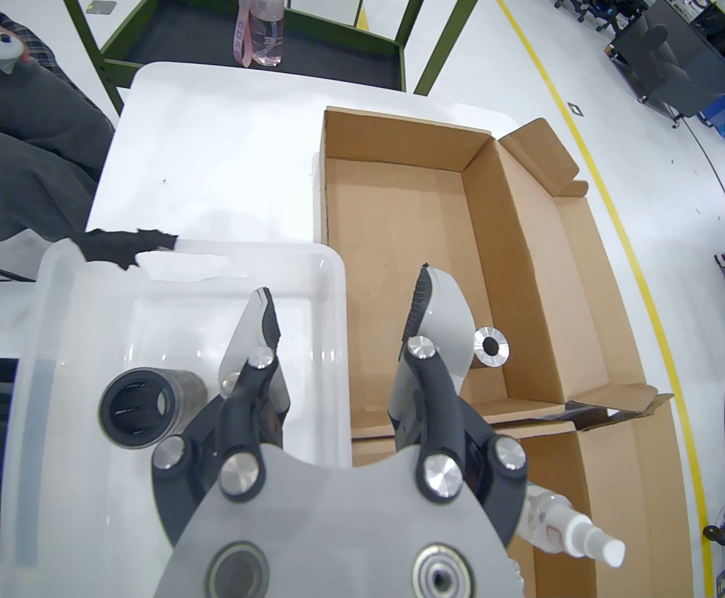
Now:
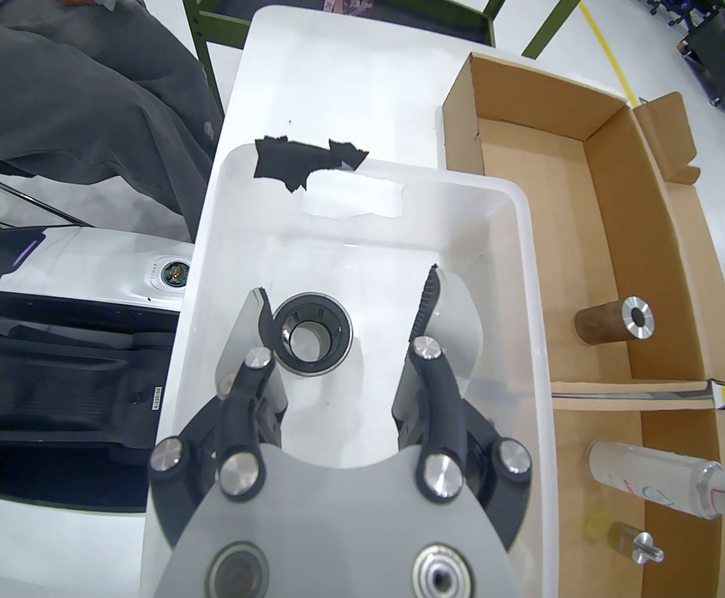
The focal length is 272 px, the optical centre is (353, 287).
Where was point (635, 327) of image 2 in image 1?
[487, 356]
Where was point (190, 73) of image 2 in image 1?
[90, 127]
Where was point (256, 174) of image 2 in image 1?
[87, 259]
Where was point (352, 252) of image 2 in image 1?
[222, 307]
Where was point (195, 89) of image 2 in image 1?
[98, 139]
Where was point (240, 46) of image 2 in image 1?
hidden
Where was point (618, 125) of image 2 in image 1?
[486, 157]
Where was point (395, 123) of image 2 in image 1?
[271, 173]
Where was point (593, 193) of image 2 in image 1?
[469, 222]
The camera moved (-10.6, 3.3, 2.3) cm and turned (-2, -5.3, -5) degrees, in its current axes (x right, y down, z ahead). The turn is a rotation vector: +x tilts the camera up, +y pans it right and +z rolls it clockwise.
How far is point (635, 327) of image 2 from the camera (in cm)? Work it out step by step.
In image 1: (487, 356)
Lens distortion: too large to triangulate
Depth by eye ≈ 21.9 cm
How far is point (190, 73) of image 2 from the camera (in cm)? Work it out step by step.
In image 1: (90, 127)
Lens distortion: too large to triangulate
Depth by eye ≈ 43.3 cm
